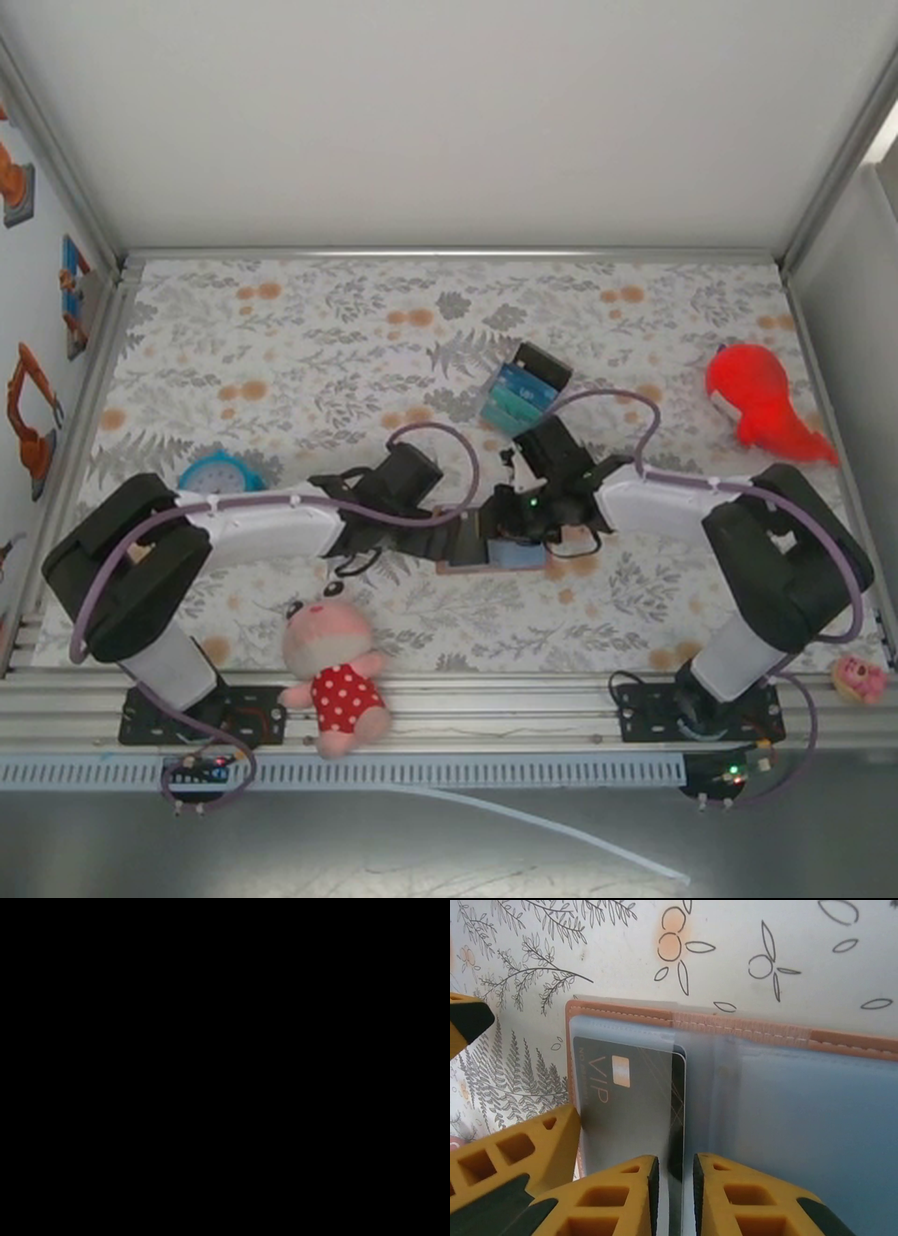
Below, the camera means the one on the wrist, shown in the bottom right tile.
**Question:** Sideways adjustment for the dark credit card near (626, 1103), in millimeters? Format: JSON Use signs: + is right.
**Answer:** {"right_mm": -20}

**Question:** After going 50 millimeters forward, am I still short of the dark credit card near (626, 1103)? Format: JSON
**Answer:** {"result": false}

